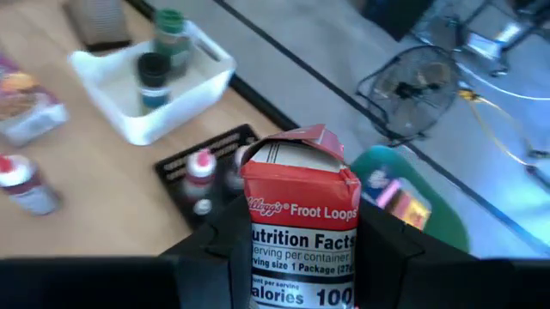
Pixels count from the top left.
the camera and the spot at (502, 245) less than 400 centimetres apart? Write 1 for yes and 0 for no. 1
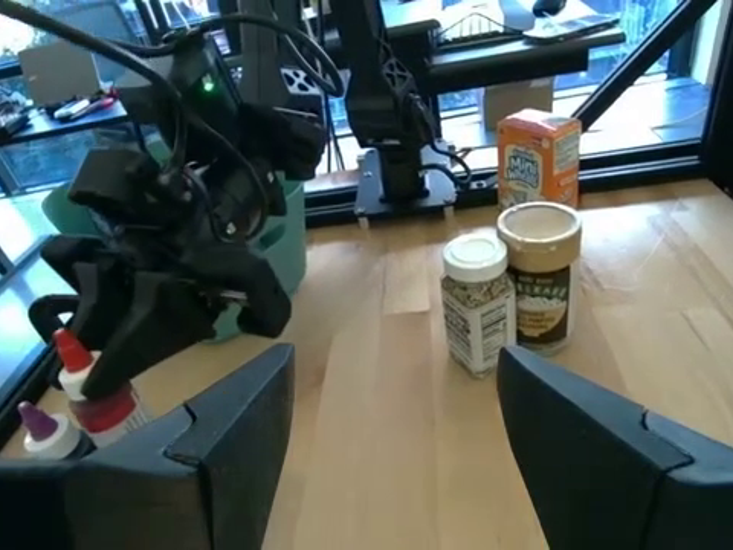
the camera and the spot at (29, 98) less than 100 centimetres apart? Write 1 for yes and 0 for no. 0
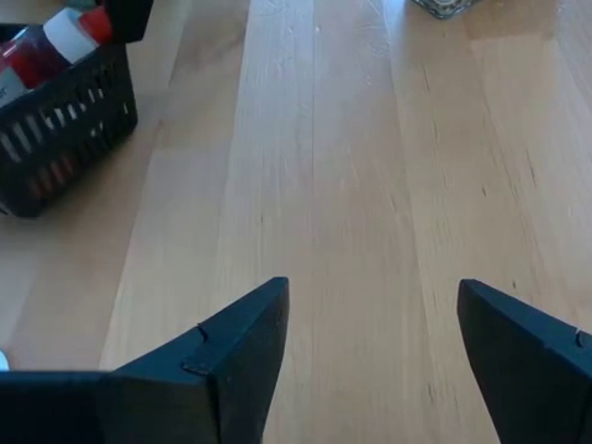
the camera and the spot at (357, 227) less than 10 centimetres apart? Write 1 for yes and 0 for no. 0
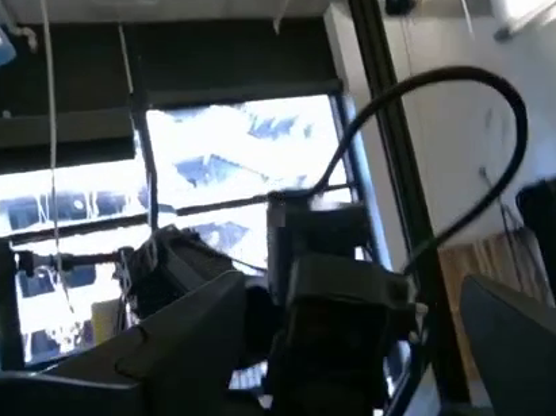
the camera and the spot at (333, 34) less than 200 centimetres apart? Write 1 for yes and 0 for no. 0
